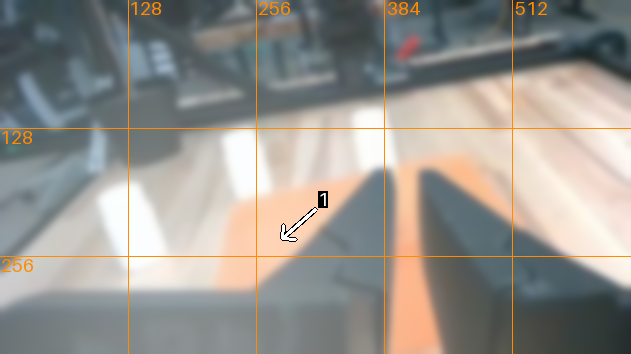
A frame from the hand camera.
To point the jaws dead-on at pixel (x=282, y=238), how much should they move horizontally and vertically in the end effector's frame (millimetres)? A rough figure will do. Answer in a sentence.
In its own frame, the gripper should go toward pixel (x=282, y=238) by 75 millimeters to the left and 152 millimeters down.

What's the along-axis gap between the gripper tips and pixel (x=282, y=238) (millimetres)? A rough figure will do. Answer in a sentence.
Along the tool axis, pixel (x=282, y=238) sits beyond the tool tip by 201 millimeters.

